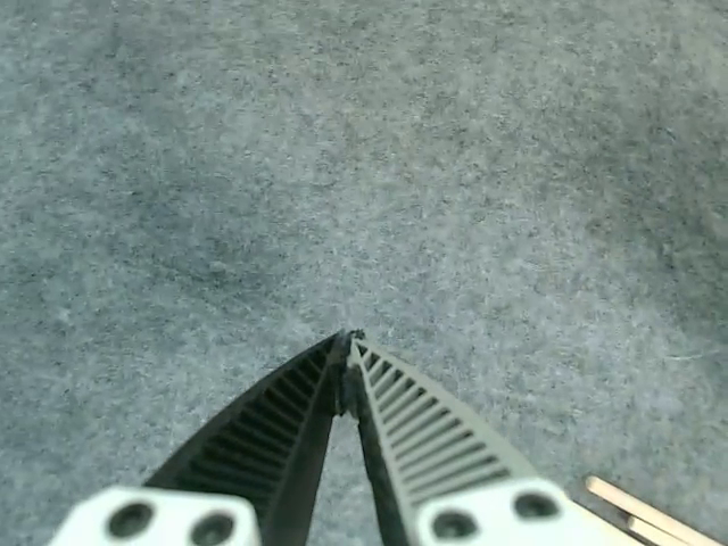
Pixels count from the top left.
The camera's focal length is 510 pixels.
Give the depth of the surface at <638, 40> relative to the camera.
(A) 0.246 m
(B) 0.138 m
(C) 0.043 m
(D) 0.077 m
(A)

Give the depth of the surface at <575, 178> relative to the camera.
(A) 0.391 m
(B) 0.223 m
(B)

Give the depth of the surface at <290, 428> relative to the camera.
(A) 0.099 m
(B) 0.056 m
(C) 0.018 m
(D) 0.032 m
(A)

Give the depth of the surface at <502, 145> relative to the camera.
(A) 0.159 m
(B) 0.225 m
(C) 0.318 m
(B)

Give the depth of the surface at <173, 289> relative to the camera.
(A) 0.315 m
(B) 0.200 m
(B)

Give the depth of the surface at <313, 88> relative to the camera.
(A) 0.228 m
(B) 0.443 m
(A)

